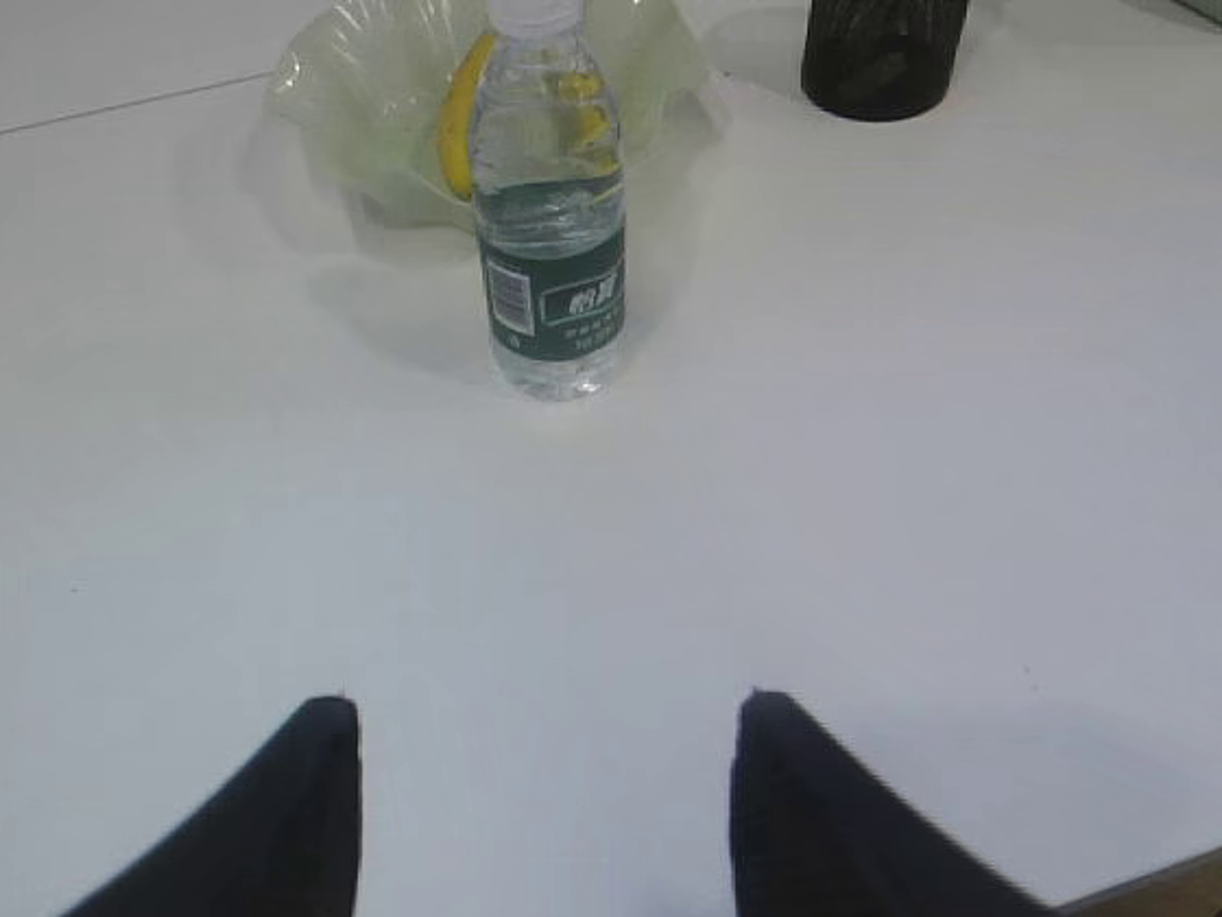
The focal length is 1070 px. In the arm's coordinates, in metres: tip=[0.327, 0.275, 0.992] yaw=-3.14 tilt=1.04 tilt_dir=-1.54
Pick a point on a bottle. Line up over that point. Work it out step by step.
Bottle: at (546, 129)
Going straight down, the gripper lands: below the picture
Gap right in the picture ~ -0.003 m
Gap up in the picture ~ 0.284 m
Picture right, in the arm's axes = (cos(yaw), sin(yaw)) = (cos(-3.14), sin(-3.14)) = (-1.000, -0.002)
Picture up, in the arm's axes = (-sin(yaw), cos(yaw)) = (0.002, -1.000)
Move = gap right * picture right + gap up * picture up = -0.003 * (-1.000, -0.002) + 0.284 * (0.002, -1.000) = (0.004, -0.284) m
Target = tip + move = (0.327, 0.275) + (0.004, -0.284) = (0.331, -0.009) m
Length of the move = sqrt(0.004**2 + (-0.284)**2) = 0.284 m
Lined up before the move (within 0.02 m)? 0.284 >= 0.02, so no
